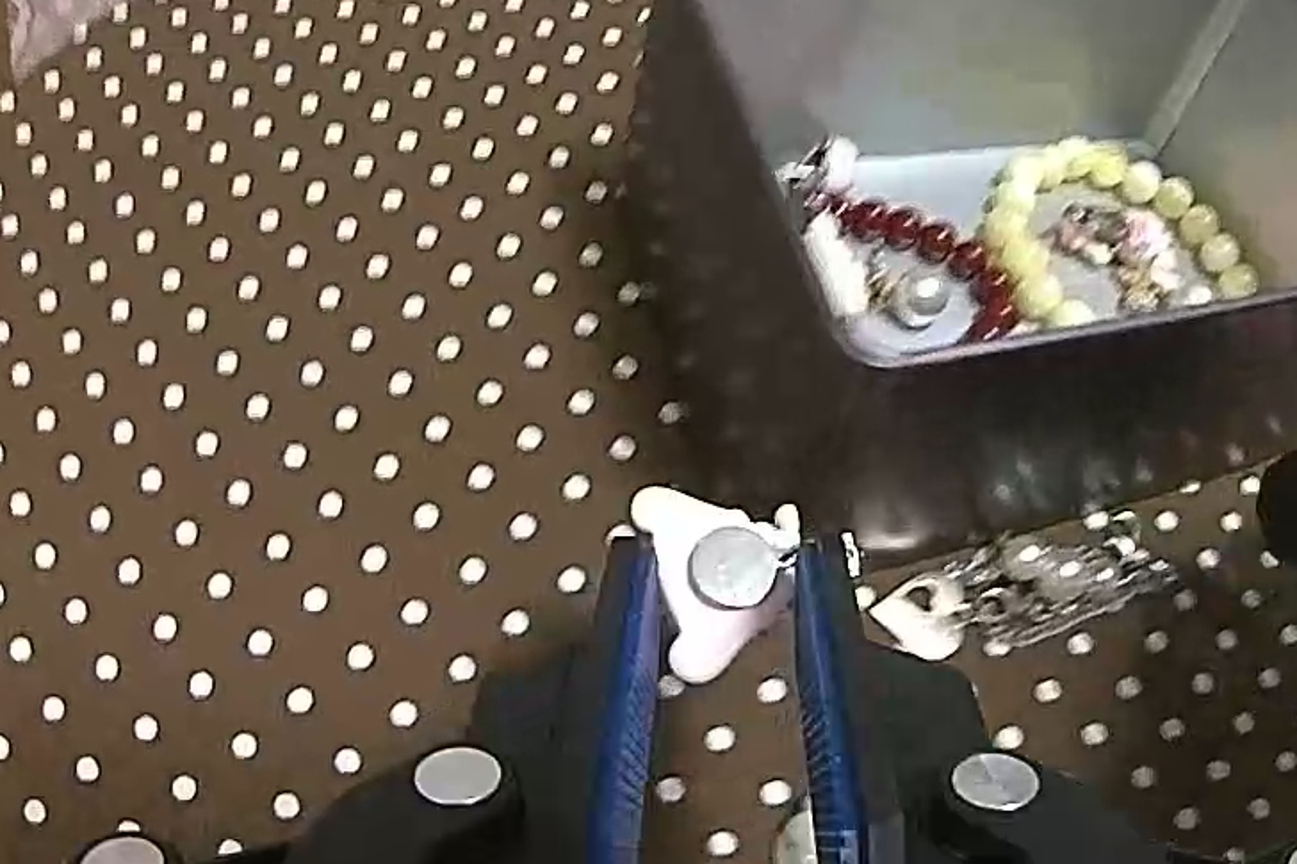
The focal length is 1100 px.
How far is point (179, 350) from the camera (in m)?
0.187
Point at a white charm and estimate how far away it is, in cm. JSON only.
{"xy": [724, 567], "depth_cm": 12.2}
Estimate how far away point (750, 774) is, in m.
0.162
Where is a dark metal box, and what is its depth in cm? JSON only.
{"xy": [941, 45], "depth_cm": 22.1}
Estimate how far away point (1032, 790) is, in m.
0.076
